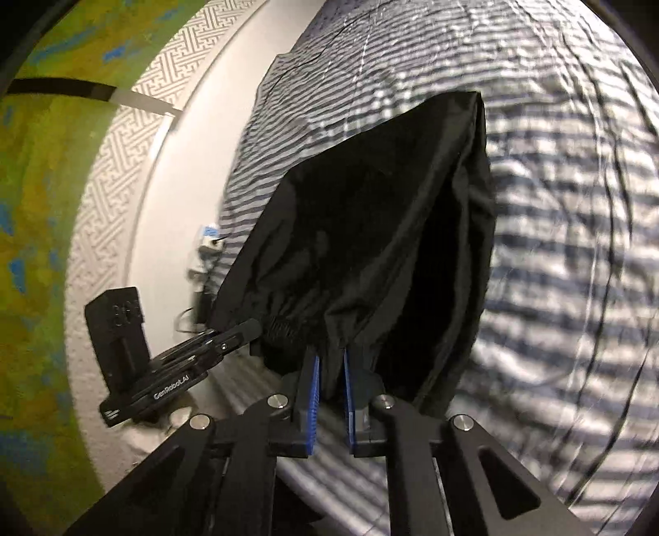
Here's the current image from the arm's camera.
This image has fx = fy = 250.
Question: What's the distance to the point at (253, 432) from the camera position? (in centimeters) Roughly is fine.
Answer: 6 centimeters

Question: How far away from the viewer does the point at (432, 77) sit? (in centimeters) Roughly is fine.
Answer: 19 centimeters

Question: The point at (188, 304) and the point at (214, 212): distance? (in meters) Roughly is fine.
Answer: 0.26 meters

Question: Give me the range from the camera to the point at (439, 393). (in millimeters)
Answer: 145 millimeters

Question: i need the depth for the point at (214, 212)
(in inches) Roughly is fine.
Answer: 25 inches

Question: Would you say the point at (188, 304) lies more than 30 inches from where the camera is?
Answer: Nope

